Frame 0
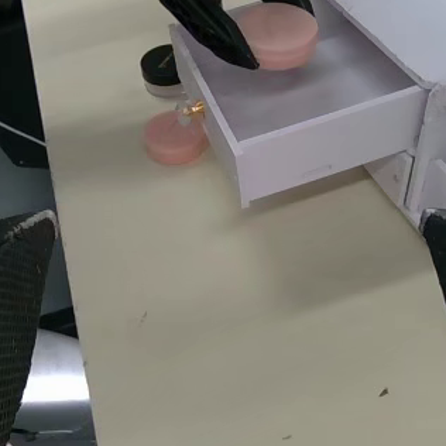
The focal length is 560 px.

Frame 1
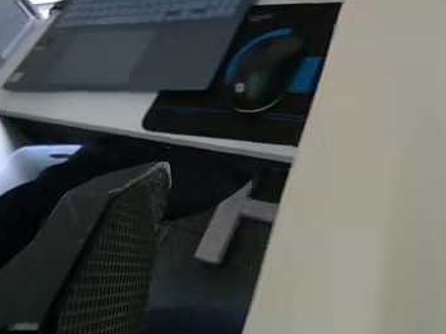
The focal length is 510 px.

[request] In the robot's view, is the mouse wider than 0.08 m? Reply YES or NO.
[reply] NO
